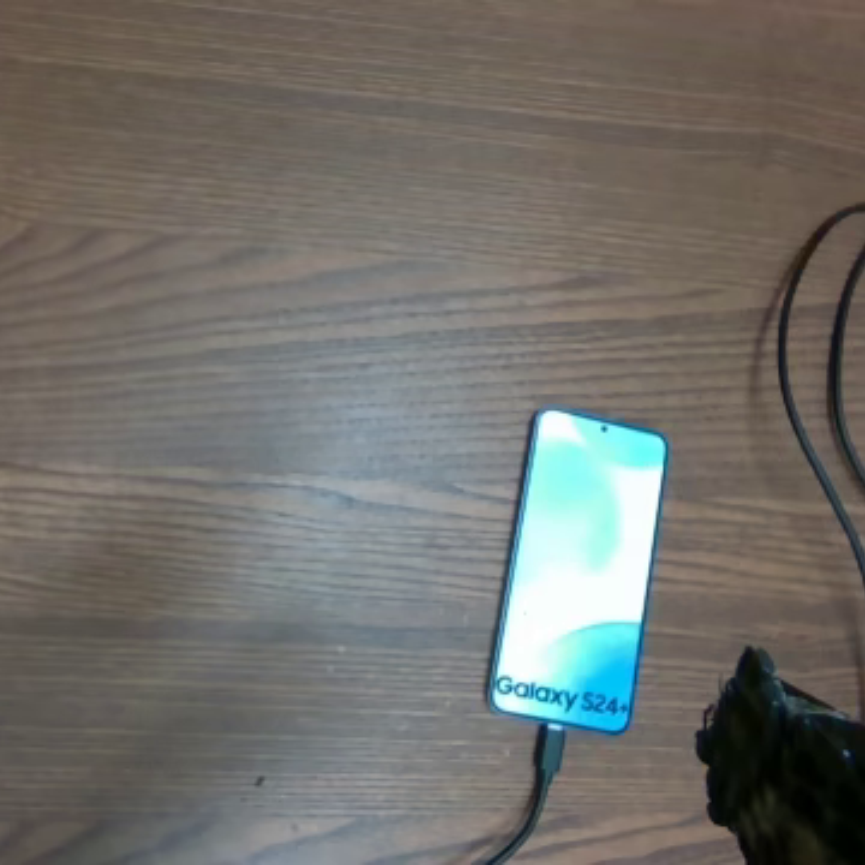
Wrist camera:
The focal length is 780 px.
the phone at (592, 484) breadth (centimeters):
7.4
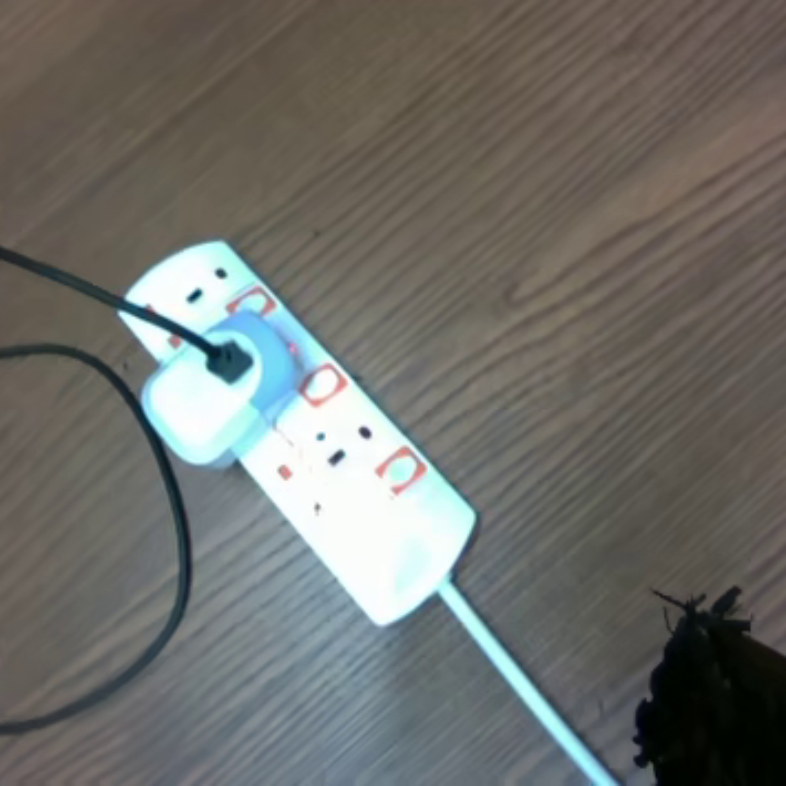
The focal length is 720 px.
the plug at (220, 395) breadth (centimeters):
6.7
